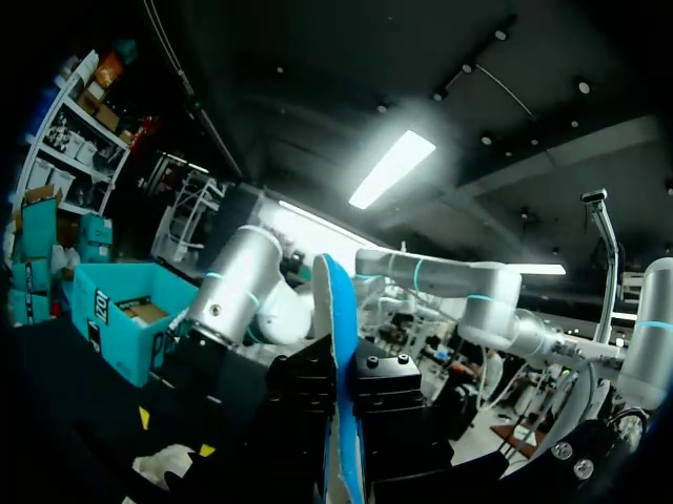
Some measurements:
pixel (446, 100) z distance from camera (m):
1.53
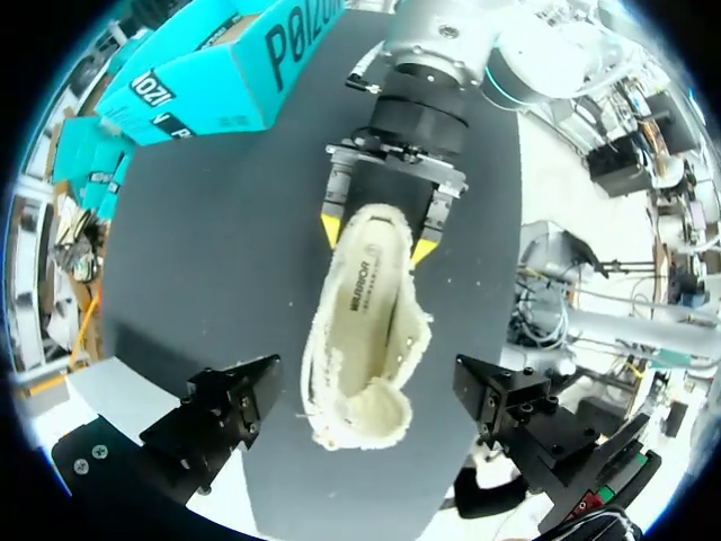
the shoe at pixel (365, 327) z distance from camera (m):
0.24
